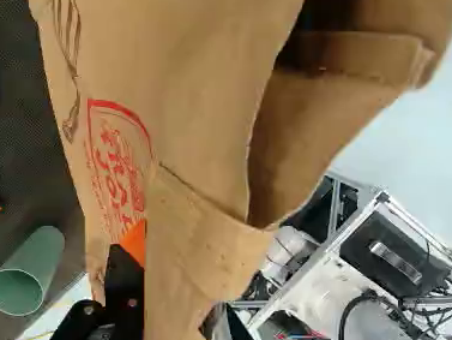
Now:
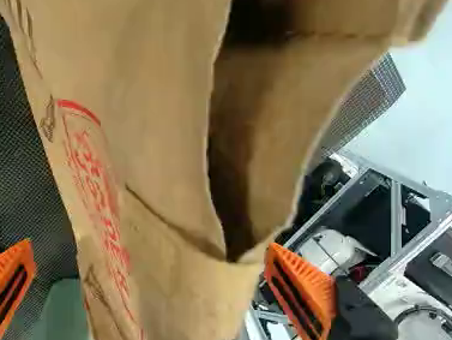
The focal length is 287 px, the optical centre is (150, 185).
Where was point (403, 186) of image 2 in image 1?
[342, 184]
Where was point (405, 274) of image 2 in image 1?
[342, 256]
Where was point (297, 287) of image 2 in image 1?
moved
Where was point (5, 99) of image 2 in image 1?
[11, 85]
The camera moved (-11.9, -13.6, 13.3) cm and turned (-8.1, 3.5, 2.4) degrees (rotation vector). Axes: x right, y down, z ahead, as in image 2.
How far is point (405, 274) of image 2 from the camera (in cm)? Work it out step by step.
In image 1: (342, 256)
Lens distortion: too large to triangulate
Depth ≈ 61.6 cm
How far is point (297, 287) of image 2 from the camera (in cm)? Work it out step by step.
In image 1: it moved, so can't triangulate
Depth ≈ 14.0 cm
